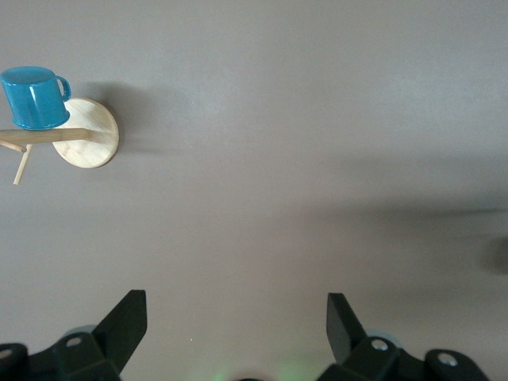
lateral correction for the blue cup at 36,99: Left.
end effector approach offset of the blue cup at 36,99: 27.9 cm.
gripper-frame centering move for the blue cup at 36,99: Left 29.9 cm, then up 17.1 cm.
